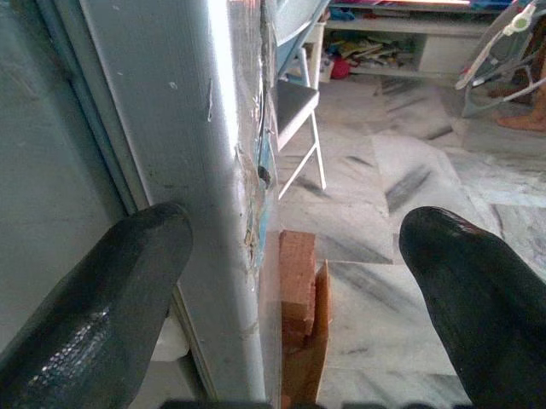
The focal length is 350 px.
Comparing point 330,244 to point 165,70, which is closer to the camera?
point 165,70

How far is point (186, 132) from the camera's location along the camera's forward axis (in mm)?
88

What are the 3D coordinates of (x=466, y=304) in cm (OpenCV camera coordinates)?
(4.0, 2.1, 7.3)

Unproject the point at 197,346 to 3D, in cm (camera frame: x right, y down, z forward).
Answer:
(-3.6, 6.5, 15.7)

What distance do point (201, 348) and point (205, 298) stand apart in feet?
0.13

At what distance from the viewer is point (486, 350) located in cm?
6.7

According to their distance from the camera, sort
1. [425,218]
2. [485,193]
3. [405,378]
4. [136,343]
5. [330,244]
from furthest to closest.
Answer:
[485,193] → [330,244] → [405,378] → [425,218] → [136,343]

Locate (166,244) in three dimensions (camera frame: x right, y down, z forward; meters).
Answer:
(-0.026, 0.010, 0.084)

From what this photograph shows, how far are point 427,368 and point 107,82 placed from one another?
3.084 ft

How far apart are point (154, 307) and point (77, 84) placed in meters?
0.05

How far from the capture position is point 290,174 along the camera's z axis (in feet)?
4.37

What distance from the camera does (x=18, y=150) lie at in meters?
0.09

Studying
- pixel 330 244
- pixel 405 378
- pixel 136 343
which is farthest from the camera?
pixel 330 244

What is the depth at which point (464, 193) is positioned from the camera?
4.208ft

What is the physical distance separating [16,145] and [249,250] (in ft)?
0.24

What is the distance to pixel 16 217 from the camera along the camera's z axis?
0.10 m

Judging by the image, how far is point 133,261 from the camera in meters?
0.07

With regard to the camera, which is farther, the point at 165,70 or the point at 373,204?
the point at 373,204

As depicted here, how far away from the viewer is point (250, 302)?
0.14 metres

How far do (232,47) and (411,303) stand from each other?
38.44 inches

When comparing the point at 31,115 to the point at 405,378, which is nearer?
the point at 31,115

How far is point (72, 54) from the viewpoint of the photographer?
0.249ft

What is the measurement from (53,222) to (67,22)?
0.188 ft
